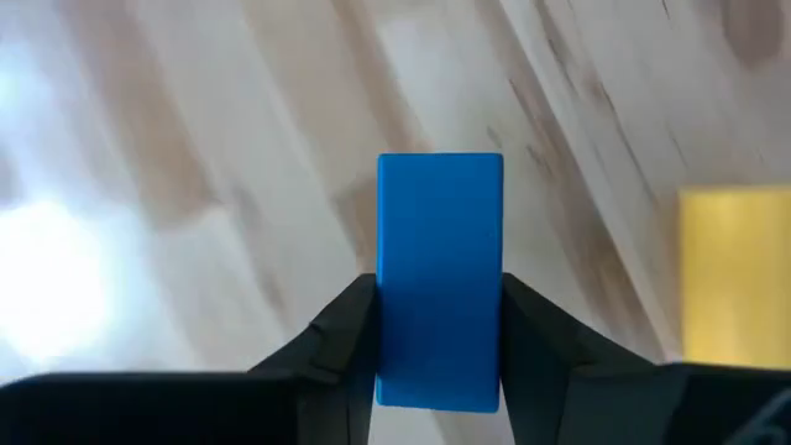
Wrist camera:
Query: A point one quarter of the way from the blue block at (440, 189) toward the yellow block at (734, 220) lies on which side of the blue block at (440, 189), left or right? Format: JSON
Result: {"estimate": "right"}
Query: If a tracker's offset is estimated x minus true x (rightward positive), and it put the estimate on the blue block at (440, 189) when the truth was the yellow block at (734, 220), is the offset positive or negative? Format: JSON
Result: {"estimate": "negative"}
